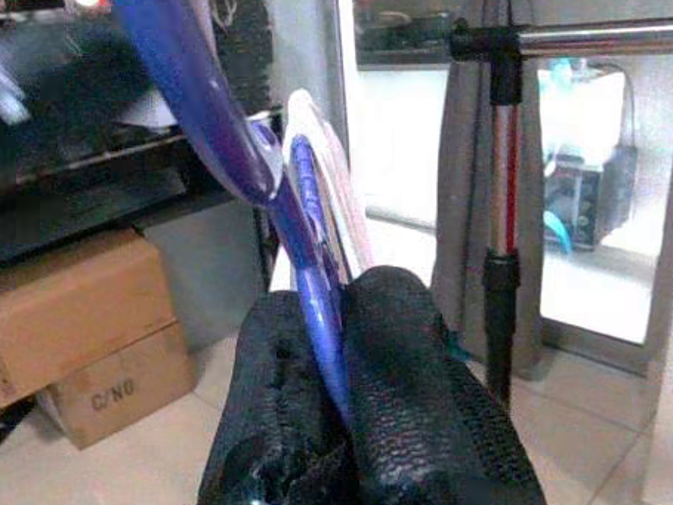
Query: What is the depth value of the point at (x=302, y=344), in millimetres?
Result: 72 mm.
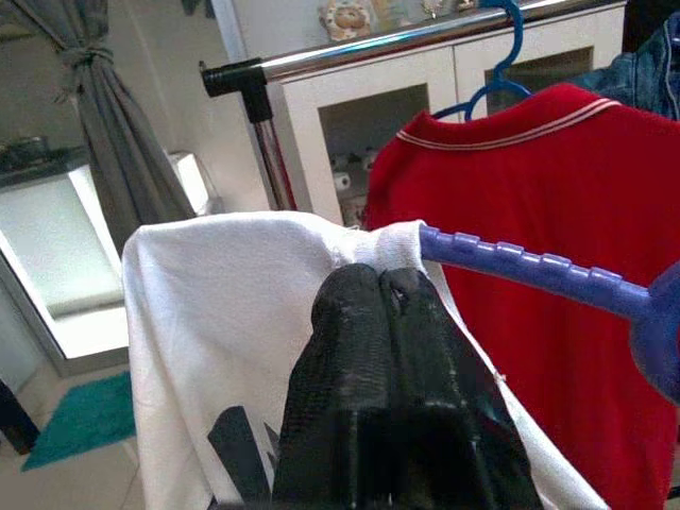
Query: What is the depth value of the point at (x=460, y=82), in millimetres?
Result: 919 mm.
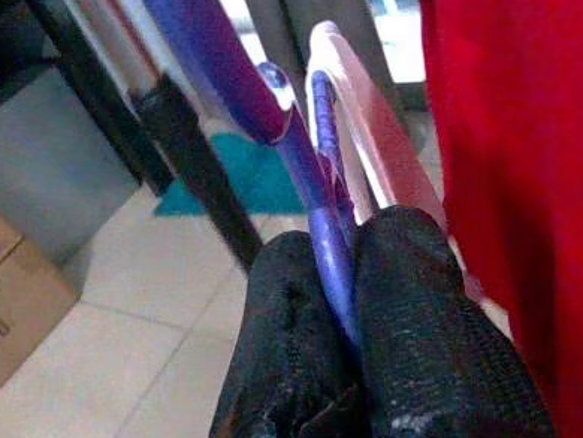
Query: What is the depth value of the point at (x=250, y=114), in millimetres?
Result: 64 mm.
